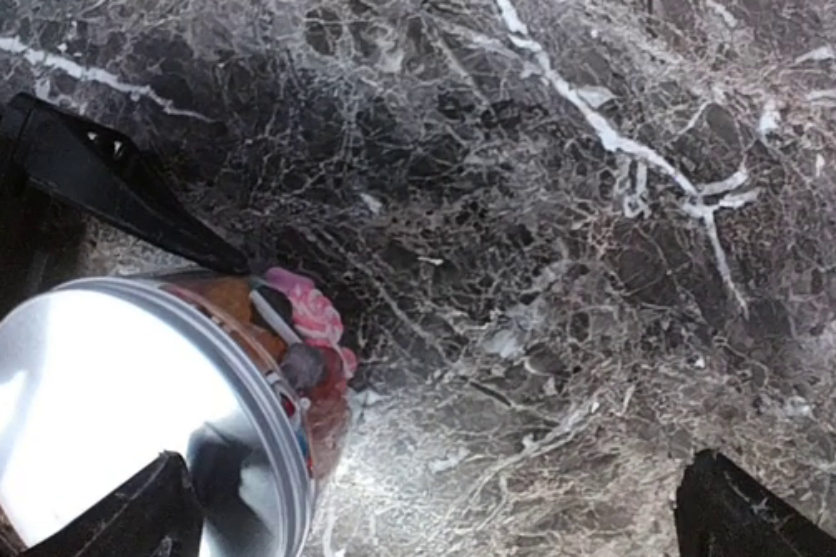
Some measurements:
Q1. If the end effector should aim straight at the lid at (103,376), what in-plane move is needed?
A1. left: 68 millimetres, up: 14 millimetres

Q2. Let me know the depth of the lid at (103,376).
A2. 98 millimetres

